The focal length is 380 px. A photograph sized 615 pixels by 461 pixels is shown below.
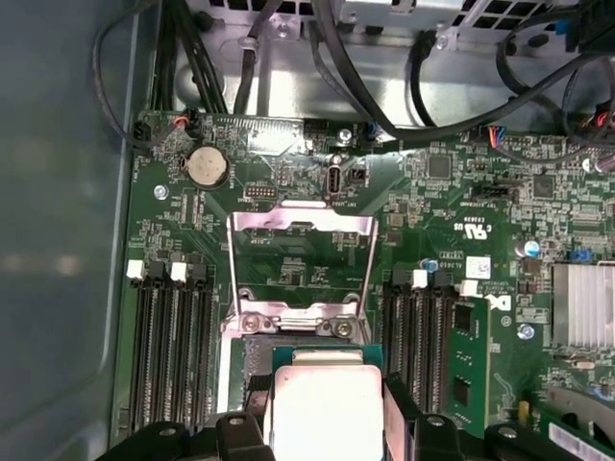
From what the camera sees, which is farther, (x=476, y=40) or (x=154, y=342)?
(x=476, y=40)

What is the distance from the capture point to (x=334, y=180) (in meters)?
0.189

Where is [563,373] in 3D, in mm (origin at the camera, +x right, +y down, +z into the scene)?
(136, 73, 199)

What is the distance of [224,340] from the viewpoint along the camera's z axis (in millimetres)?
192

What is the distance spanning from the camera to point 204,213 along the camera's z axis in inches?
7.82

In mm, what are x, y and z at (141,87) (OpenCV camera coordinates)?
(-90, -80, 208)

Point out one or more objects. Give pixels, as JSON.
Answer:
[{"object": "cpu cover", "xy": [299, 220]}]

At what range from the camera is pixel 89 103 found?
0.161m

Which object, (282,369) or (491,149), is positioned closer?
(282,369)

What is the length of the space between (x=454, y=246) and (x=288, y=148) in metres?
0.102

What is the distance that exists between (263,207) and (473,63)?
0.497 ft

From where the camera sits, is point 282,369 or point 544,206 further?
point 544,206

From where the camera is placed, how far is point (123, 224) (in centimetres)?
19.5

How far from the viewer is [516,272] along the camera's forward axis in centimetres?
20.2

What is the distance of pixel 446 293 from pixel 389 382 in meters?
0.071

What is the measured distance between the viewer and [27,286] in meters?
0.128

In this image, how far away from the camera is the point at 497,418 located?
0.196 meters

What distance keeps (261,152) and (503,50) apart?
0.138 metres
